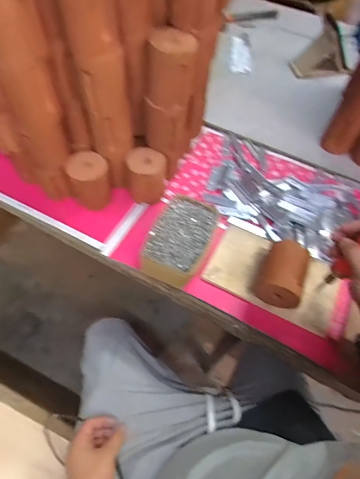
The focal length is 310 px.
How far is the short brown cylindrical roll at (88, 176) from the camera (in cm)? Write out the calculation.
Endpoints: (89, 150), (89, 209)
Actual size ~ 12.3 cm
Size in pixels = 209 - 150 = 59 px
Distance = focal length * actual size / size in pixels = 310 * 12.3 / 59 = 64.6 cm
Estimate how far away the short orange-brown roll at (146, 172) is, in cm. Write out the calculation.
Endpoints: (146, 147), (146, 203)
Actual size ~ 12.1 cm
Size in pixels = 203 - 147 = 56 px
Distance = focal length * actual size / size in pixels = 310 * 12.1 / 56 = 67.0 cm
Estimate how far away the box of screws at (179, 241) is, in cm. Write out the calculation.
Endpoints: (197, 200), (162, 282)
Actual size ~ 17.9 cm
Size in pixels = sqrt((197 - 162)**2 + (282 - 200)**2) = 89 px
Distance = focal length * actual size / size in pixels = 310 * 17.9 / 89 = 62.3 cm
